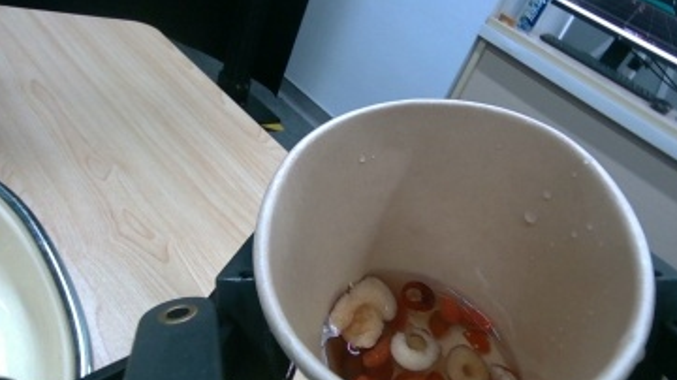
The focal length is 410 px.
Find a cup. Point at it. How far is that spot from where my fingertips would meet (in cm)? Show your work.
Where the fingertips would meet: pixel (428, 230), depth ≈ 11.2 cm
Cup: pixel (442, 190), depth ≈ 11.3 cm
Ahead = object depth - fingertip depth = 11.3 - 11.2 = 0.1 cm
Right of the fingertips ≈ 0.4 cm
Down from the fingertips ≈ -1.1 cm
Distance = sqrt(ahead^2 + right^2 + down^2) = sqrt(0.1^2 + 0.4^2 + (-1.1)^2) = 1.2 cm
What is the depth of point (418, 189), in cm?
11.3
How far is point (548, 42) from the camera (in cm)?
144.0
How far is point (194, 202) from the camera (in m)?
0.351
